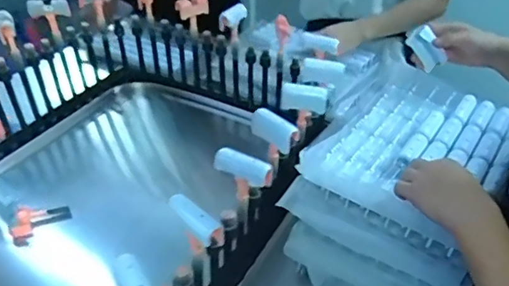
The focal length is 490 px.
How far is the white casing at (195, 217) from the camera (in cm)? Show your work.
Edges: (173, 195), (222, 244)
Actual size ≈ 8.2 cm
Apparent size = √((222 − 173)² + (244 − 195)²) = 69 px
Distance = focal length × actual size ÷ apparent size = 490 × 8.2 ÷ 69 = 58.2 cm
